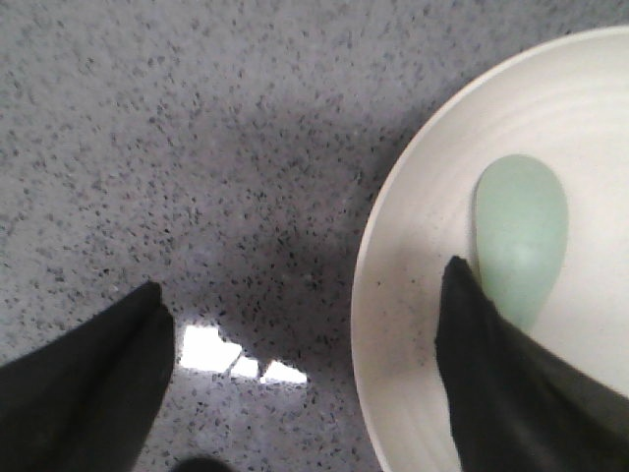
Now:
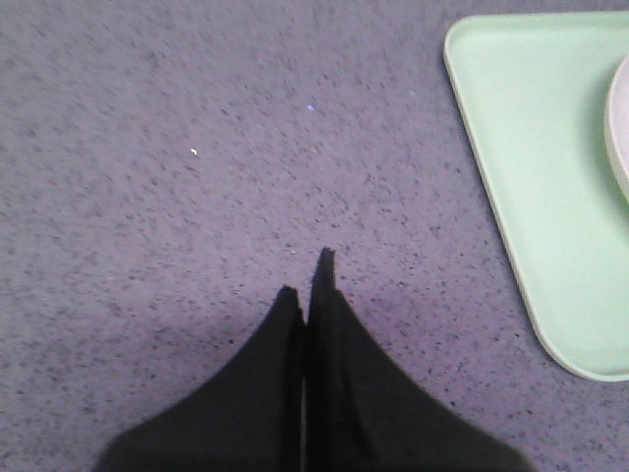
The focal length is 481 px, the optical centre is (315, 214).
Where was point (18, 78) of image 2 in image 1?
out of view
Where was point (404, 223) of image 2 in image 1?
out of view
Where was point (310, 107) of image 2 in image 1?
out of view
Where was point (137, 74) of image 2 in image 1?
out of view
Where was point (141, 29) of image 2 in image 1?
out of view
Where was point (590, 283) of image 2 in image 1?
out of view
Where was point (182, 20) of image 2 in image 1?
out of view
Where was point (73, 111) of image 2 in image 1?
out of view
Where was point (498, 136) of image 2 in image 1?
out of view
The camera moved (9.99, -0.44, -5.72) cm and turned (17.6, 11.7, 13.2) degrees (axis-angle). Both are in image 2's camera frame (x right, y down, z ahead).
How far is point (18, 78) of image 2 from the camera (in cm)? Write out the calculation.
In image 1: out of view, so can't triangulate
Estimated depth: about 32.4 cm
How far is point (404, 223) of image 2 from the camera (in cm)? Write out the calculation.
In image 1: out of view, so can't triangulate
Estimated depth: about 29.9 cm
